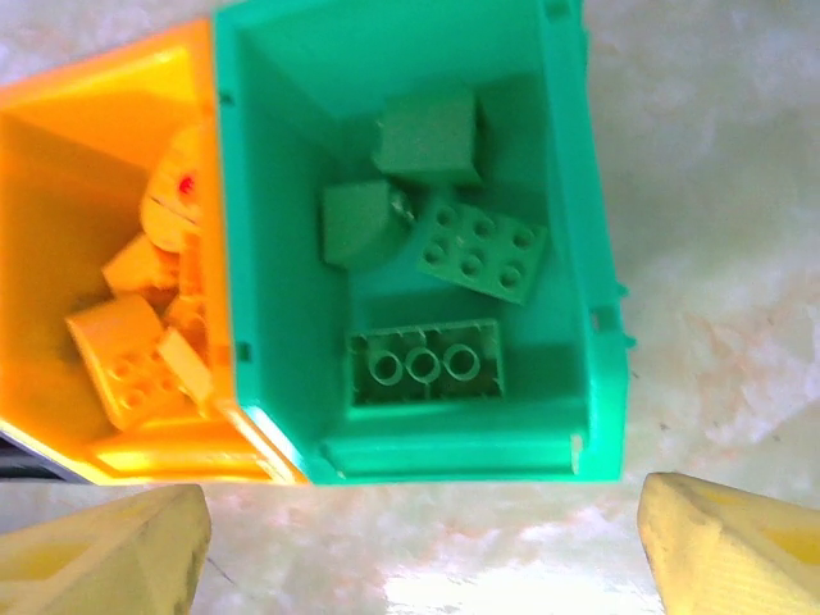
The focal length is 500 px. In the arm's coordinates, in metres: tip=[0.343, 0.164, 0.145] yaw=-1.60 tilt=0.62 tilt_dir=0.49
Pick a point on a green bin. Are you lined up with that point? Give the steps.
Green bin: at (583, 256)
Where the gripper would land, going straight down: (504, 433)
Error right in the picture ≈ 0.029 m
Error up in the picture ≈ 0.053 m
Picture right, in the arm's axes = (cos(yaw), sin(yaw)) = (cos(-1.60), sin(-1.60)) = (-0.029, -1.000)
Picture up, in the arm's axes = (-sin(yaw), cos(yaw)) = (1.000, -0.029)
Move = error right * picture right + error up * picture up = 0.029 * (-0.029, -1.000) + 0.053 * (1.000, -0.029) = (0.052, -0.031) m
New position = tip + move = (0.343, 0.164) + (0.052, -0.031) = (0.395, 0.133) m
Distance to move = sqrt(0.052^2 + (-0.031)^2) = 0.061 m
Lined up (within 0.02 m)? 0.061 >= 0.02, so no
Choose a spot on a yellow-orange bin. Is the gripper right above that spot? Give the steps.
Yellow-orange bin: at (78, 155)
Where the gripper would land, going straight down: (504, 433)
Error right in the picture ≈ -0.200 m
Error up in the picture ≈ 0.128 m
Picture right, in the arm's axes = (cos(yaw), sin(yaw)) = (cos(-1.60), sin(-1.60)) = (-0.029, -1.000)
Picture up, in the arm's axes = (-sin(yaw), cos(yaw)) = (1.000, -0.029)
Move = error right * picture right + error up * picture up = -0.200 * (-0.029, -1.000) + 0.128 * (1.000, -0.029) = (0.134, 0.196) m
New position = tip + move = (0.343, 0.164) + (0.134, 0.196) = (0.477, 0.360) m
Distance to move = sqrt(0.134^2 + 0.196^2) = 0.237 m
Lined up (within 0.02 m)? 0.237 >= 0.02, so no
